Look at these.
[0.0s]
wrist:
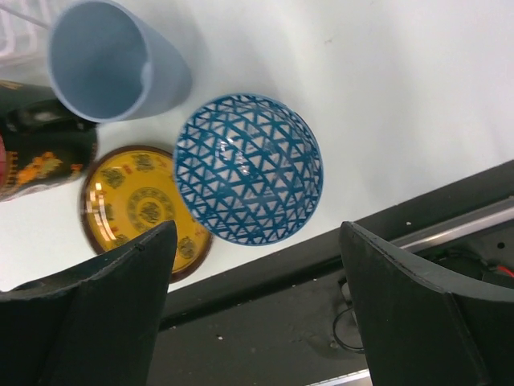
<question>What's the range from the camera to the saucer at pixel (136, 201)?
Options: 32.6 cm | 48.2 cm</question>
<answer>32.6 cm</answer>
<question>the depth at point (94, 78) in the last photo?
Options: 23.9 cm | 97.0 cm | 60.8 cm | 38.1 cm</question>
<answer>23.9 cm</answer>
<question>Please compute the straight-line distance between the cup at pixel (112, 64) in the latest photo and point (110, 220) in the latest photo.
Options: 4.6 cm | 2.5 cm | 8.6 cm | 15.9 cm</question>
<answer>15.9 cm</answer>
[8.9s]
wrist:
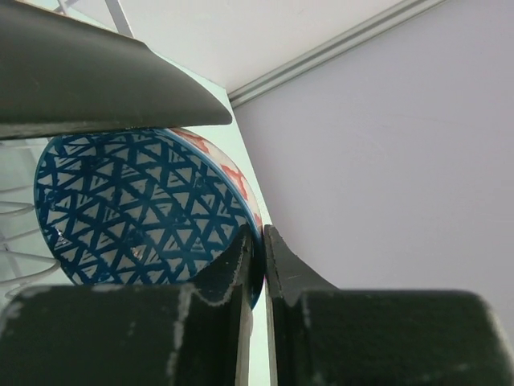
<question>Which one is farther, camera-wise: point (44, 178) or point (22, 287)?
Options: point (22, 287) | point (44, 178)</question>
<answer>point (22, 287)</answer>
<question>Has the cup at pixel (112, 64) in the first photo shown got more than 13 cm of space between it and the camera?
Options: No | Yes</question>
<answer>Yes</answer>
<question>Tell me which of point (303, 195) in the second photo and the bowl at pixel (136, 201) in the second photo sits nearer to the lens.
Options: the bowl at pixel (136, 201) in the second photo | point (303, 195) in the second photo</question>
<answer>the bowl at pixel (136, 201) in the second photo</answer>
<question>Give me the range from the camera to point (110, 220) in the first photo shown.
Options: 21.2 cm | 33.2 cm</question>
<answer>33.2 cm</answer>
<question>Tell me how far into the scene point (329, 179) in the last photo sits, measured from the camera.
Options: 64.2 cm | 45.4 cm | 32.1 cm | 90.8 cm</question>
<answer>64.2 cm</answer>
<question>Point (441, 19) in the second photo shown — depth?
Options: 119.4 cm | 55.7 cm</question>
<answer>55.7 cm</answer>
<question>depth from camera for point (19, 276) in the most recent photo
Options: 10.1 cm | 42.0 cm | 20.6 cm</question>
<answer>20.6 cm</answer>
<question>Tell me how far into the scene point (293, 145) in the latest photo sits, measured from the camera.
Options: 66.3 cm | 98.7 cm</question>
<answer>66.3 cm</answer>
